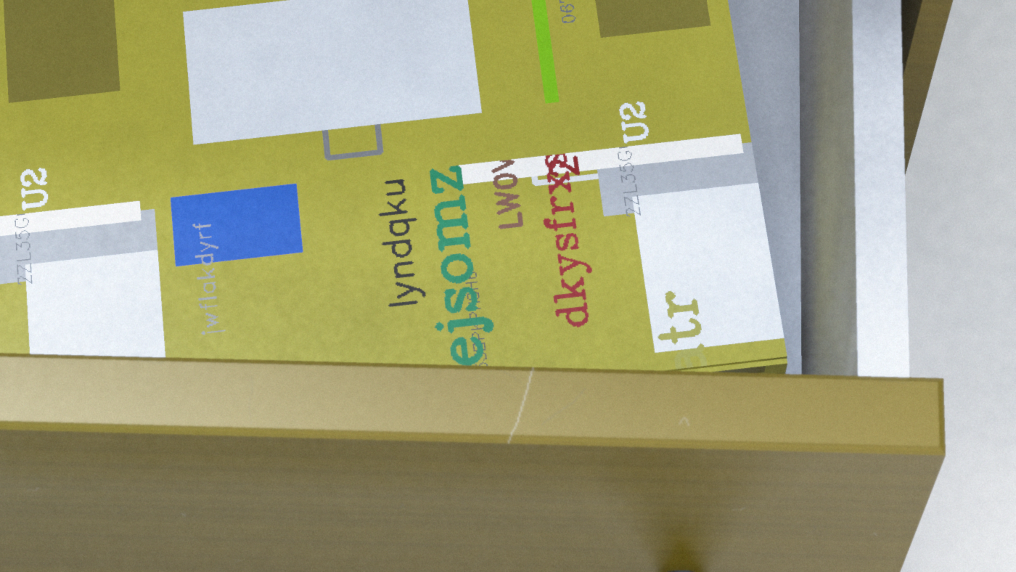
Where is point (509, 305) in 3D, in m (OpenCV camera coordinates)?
(0.000, 0.004, 0.533)

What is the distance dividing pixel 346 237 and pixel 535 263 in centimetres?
3.7

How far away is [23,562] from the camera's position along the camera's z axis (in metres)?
0.469

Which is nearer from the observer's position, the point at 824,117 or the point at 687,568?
the point at 687,568

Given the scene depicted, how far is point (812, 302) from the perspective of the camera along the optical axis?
0.524 meters

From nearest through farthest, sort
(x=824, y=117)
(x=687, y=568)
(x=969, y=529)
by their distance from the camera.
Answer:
(x=687, y=568), (x=824, y=117), (x=969, y=529)

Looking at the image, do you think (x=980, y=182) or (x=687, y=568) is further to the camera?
(x=980, y=182)

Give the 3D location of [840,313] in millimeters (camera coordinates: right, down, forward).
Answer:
(56, 5, 467)

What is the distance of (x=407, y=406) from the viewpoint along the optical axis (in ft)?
1.334

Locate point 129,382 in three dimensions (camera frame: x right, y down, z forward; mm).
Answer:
(-56, 14, 409)

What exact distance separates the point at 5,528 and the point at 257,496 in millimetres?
47

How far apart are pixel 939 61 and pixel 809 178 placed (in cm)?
5.9

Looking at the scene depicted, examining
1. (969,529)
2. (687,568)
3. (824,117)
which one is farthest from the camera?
(969,529)

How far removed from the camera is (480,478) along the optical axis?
420mm

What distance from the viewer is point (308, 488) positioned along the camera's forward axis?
42.7 cm

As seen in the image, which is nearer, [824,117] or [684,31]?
[824,117]

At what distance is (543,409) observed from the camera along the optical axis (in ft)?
1.332

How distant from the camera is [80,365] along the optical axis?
41.0cm

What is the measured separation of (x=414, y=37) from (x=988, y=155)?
12.1cm

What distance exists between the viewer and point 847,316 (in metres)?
0.454

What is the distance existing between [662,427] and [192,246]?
16.0 centimetres

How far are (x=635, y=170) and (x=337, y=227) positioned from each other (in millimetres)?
59

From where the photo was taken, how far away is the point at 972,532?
0.541 m
